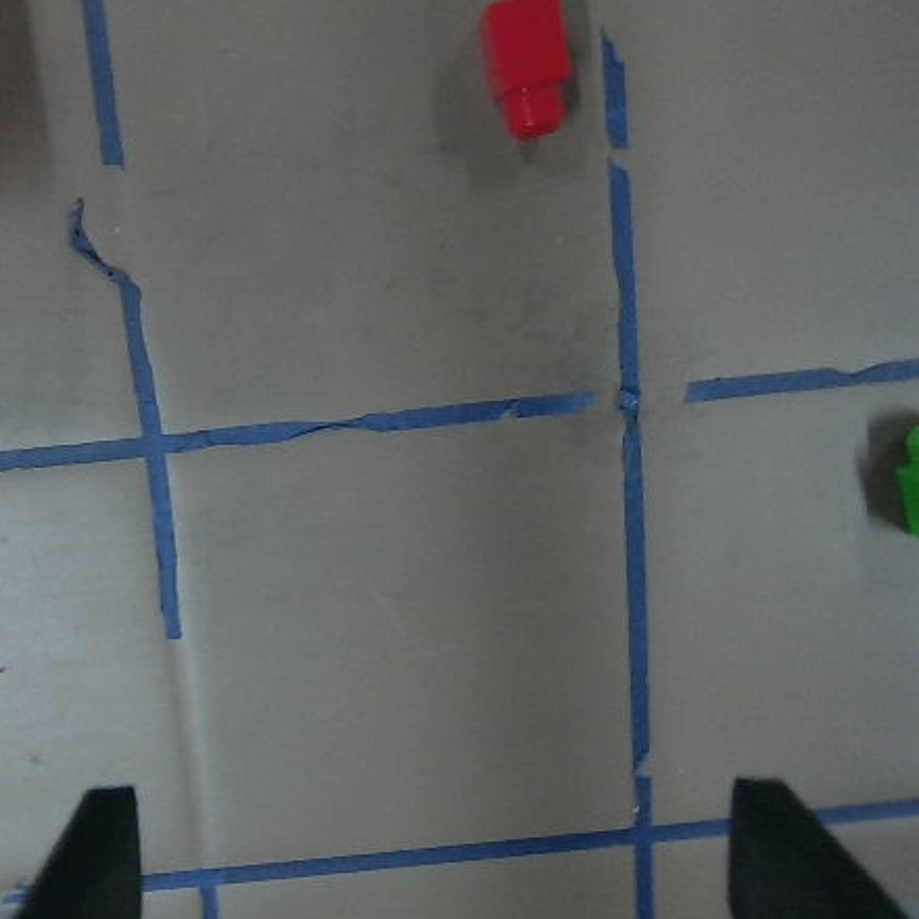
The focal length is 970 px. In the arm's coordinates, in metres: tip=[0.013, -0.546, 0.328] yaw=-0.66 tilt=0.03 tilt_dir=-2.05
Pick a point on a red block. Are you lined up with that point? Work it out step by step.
Red block: at (527, 53)
Where the gripper would land: (380, 490)
Gap right in the picture ≈ 0.067 m
Gap up in the picture ≈ 0.199 m
Picture right, in the arm's axes = (cos(yaw), sin(yaw)) = (cos(-0.66), sin(-0.66)) = (0.790, -0.613)
Picture up, in the arm's axes = (-sin(yaw), cos(yaw)) = (0.613, 0.790)
Move = gap right × picture right + gap up × picture up = 0.067 × (0.790, -0.613) + 0.199 × (0.613, 0.790) = (0.175, 0.116) m
Target = tip + move = (0.013, -0.546) + (0.175, 0.116) = (0.188, -0.430) m
Length of the move = √(0.175² + 0.116²) = 0.210 m
Lined up (within 0.02 m)? 0.210 ≥ 0.02, so no
